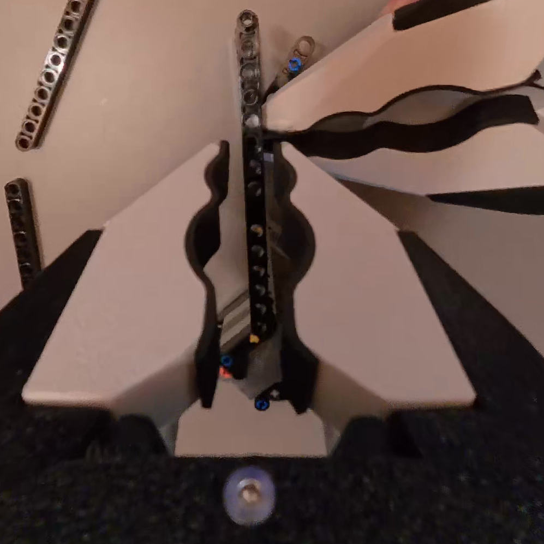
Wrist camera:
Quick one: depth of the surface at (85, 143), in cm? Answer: 19.4cm
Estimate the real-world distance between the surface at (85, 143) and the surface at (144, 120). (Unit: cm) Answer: 3.0cm
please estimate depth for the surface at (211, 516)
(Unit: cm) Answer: 5.4cm
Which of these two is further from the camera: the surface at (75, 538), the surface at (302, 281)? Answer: the surface at (302, 281)
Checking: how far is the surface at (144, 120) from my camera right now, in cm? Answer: 19.3cm
